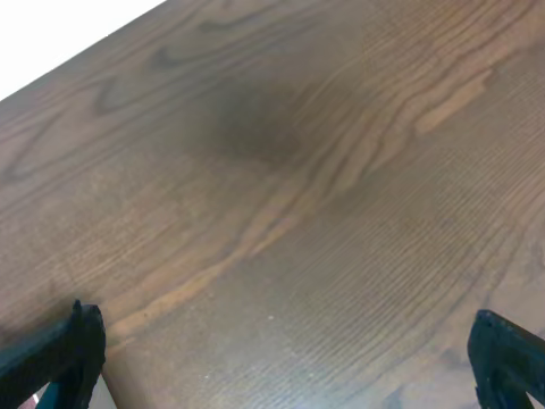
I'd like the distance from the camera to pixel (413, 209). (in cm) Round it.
38

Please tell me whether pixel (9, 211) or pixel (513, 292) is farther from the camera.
pixel (9, 211)

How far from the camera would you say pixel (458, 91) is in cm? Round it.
41

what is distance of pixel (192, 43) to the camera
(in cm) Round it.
47

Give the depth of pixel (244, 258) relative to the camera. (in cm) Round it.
38

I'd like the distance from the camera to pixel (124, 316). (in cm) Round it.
38

